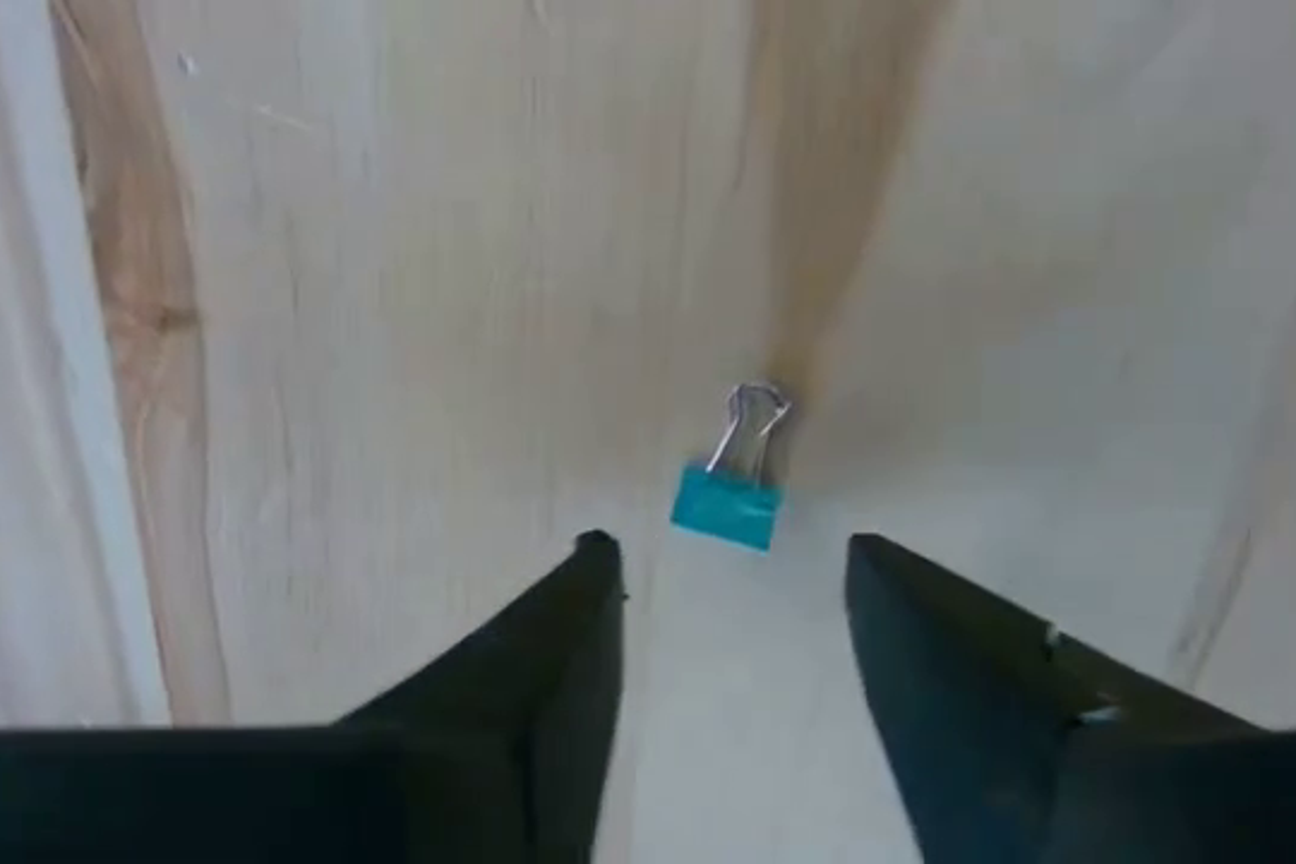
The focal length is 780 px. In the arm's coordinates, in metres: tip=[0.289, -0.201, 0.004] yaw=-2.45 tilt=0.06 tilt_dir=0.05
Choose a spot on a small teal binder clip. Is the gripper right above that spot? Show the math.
Small teal binder clip: at (726, 502)
Where the gripper would land: (748, 538)
Error right in the picture ~ -0.004 m
Error up in the picture ~ 0.006 m
Picture right, in the arm's axes = (cos(yaw), sin(yaw)) = (cos(-2.45), sin(-2.45)) = (-0.770, -0.638)
Picture up, in the arm's axes = (-sin(yaw), cos(yaw)) = (0.638, -0.770)
Move = error right * picture right + error up * picture up = -0.004 * (-0.770, -0.638) + 0.006 * (0.638, -0.770) = (0.007, -0.002) m
New position = tip + move = (0.289, -0.201) + (0.007, -0.002) = (0.296, -0.203) m
Distance to move = sqrt(0.007**2 + (-0.002)**2) = 0.007 m
Lined up (within 0.02 m)? 0.007 < 0.02, so yes
